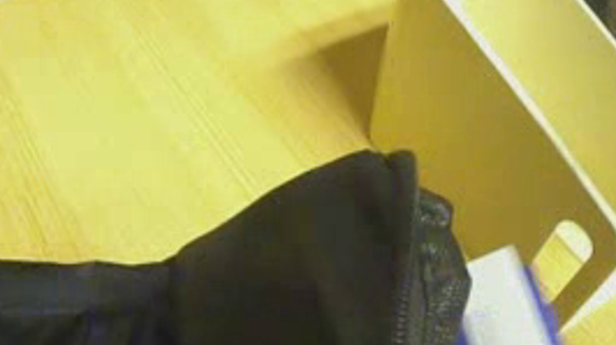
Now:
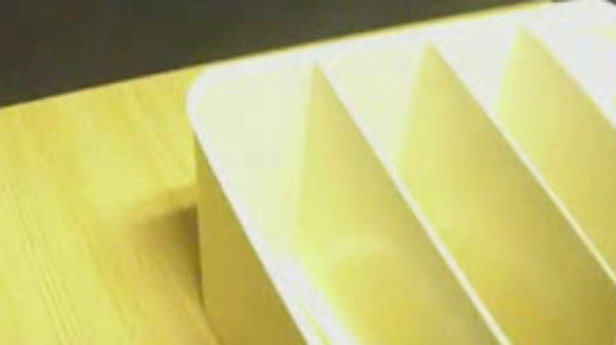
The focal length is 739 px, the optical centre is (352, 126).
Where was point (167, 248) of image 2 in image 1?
[319, 84]
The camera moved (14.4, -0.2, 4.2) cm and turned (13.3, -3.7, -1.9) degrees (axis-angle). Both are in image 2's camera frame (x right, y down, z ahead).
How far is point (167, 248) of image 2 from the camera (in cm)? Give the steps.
Match in image 1: (319, 84)
Lens distortion: too large to triangulate
Depth ≈ 51.0 cm
